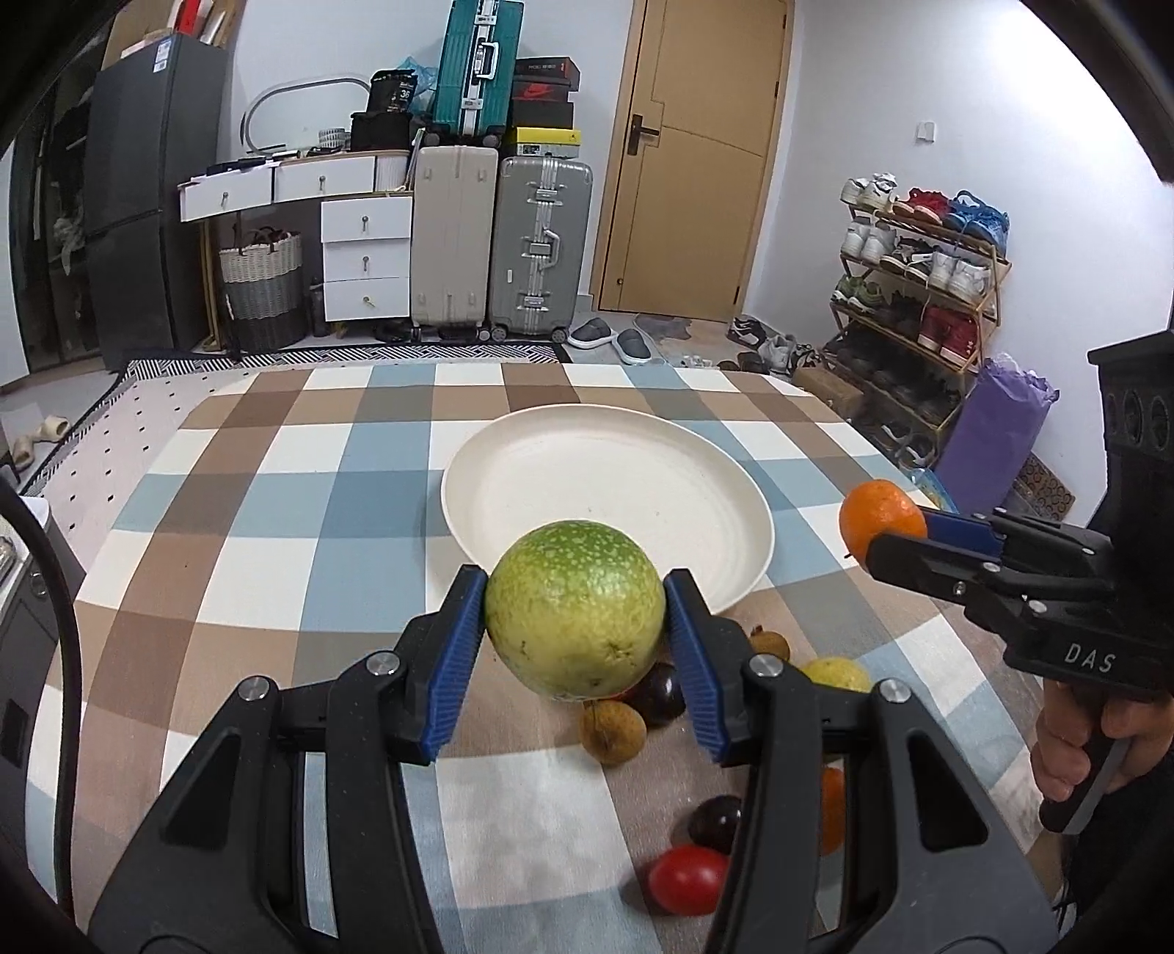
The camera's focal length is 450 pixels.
Report the depth value at the small brown fruit at x=613, y=734.
[1] 0.23 meters [2] 0.14 meters
[2]
Guess how far the speckled green fruit at x=577, y=610 is from the lens.
[1] 0.06 meters [2] 0.03 meters [3] 0.09 meters [4] 0.04 meters
[3]
How far should the jaws open to grab the speckled green fruit at x=577, y=610, in m?
0.04 meters
Which is the closer of the two, the dark plum or the cream plate?
[1] the dark plum [2] the cream plate
[1]
